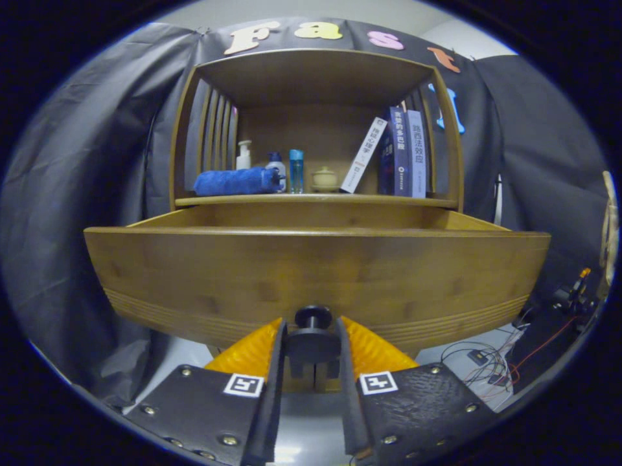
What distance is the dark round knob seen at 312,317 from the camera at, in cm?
13.4
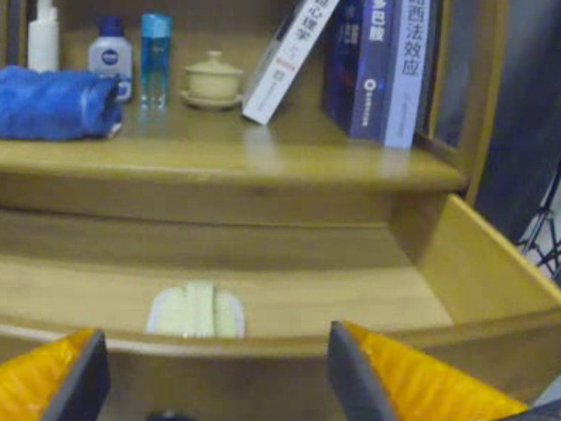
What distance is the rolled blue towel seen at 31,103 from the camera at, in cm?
37.4
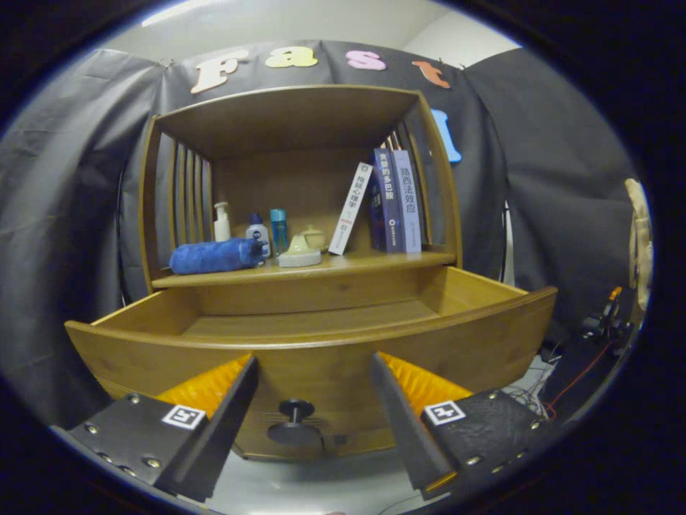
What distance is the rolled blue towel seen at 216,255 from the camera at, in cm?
36.7
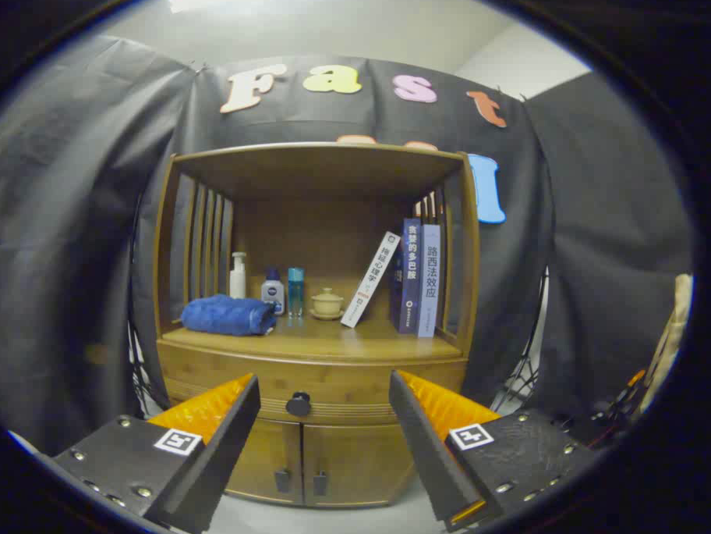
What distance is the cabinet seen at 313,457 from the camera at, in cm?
33.4
